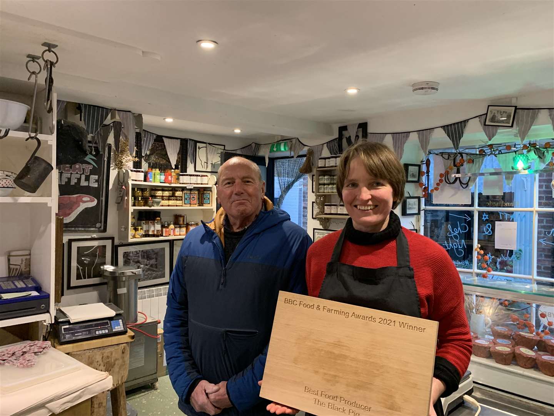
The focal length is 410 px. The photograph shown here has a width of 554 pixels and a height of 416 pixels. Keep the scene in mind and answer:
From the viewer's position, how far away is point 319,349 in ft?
3.66

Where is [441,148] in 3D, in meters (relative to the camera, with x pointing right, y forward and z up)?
(1.80, 4.44, 0.65)

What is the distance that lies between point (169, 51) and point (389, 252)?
178 centimetres

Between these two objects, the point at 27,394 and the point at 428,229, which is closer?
the point at 27,394

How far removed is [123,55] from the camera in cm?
236

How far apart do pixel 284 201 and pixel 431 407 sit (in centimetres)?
468

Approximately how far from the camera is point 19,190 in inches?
88.4

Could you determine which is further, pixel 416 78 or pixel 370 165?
pixel 416 78

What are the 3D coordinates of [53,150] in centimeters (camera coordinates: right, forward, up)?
(-117, 212, 30)

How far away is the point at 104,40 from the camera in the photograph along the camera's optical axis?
2.15 meters

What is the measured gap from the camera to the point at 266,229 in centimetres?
165

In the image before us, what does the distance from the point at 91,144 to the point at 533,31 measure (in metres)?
3.38

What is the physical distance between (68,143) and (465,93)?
3.11m

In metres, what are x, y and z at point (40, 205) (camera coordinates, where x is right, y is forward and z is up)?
(-1.30, 2.24, 0.01)

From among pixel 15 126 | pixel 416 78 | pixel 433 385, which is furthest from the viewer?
pixel 416 78

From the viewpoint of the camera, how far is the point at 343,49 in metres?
2.28

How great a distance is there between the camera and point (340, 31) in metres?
2.02

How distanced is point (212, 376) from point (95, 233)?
8.76 ft

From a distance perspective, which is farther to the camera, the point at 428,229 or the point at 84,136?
the point at 428,229

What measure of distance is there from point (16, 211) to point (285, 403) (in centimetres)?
202

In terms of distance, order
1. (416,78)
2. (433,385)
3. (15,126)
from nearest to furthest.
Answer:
(433,385) < (15,126) < (416,78)

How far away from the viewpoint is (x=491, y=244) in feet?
13.2

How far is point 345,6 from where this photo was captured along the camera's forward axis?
175 cm
